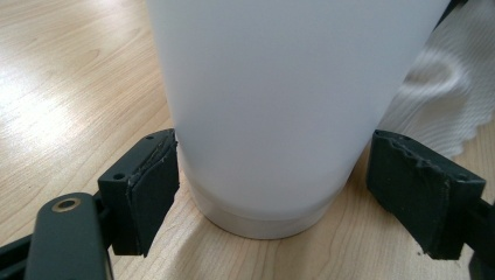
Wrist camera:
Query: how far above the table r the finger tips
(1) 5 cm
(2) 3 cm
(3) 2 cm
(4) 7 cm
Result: 2
